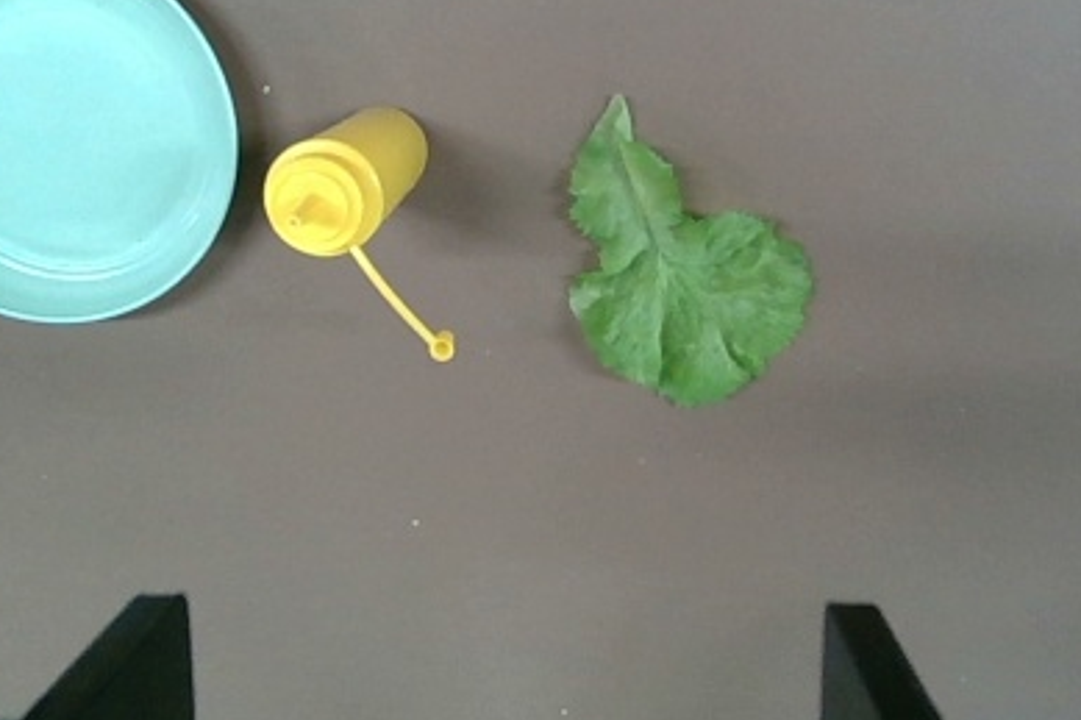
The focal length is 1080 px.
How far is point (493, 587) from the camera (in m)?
0.624
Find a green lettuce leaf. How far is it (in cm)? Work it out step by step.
Location: (687, 301)
Endpoints: (571, 195), (768, 362)
Apparent span = √((768 − 571)² + (362 − 195)²) = 258 px
Physical span ≈ 14.1 cm
Distance = focal length × physical span / apparent span = 1080 × 14.1 / 258 = 59.0 cm
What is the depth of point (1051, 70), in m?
0.554
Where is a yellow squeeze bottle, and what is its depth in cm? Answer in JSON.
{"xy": [337, 182], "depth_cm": 41.2}
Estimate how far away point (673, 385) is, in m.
0.584
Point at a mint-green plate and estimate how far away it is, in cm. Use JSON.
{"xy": [40, 140], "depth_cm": 55.6}
